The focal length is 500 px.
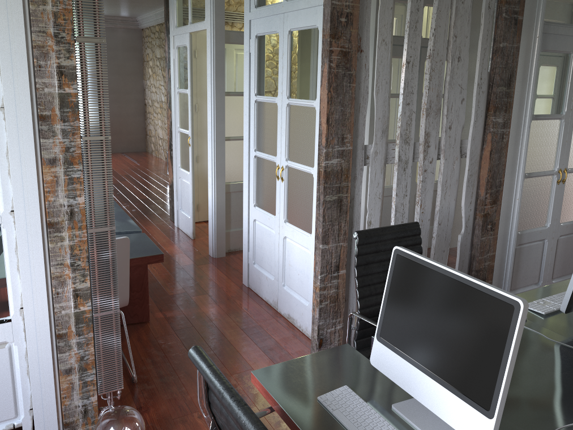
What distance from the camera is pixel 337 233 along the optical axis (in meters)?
2.76

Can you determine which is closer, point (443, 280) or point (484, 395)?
point (484, 395)

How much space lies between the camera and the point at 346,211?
2.75m

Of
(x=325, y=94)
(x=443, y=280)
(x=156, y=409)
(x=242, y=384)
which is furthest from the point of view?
(x=242, y=384)

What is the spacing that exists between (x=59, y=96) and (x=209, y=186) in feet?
9.43

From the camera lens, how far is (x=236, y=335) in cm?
354

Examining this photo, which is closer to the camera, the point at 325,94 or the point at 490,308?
the point at 490,308

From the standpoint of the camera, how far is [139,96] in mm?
11477

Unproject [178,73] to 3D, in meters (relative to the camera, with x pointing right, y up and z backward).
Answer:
(-1.18, 1.55, -5.41)

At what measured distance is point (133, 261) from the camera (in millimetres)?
3082

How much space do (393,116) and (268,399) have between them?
471 centimetres

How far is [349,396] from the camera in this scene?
5.42 ft

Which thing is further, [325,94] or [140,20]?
[140,20]

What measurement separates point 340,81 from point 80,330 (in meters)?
1.71

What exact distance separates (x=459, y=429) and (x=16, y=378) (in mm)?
1851

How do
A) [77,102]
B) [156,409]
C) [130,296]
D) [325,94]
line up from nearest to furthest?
[77,102] → [325,94] → [156,409] → [130,296]

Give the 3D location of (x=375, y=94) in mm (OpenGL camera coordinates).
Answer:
(489, 661, -2718)

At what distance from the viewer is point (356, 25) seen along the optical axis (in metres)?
2.50

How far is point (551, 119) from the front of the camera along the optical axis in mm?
3562

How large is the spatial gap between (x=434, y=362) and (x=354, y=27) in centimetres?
171

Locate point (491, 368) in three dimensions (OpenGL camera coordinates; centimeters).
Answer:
(53, -40, -133)

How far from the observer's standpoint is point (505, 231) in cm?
350

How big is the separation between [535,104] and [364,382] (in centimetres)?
259
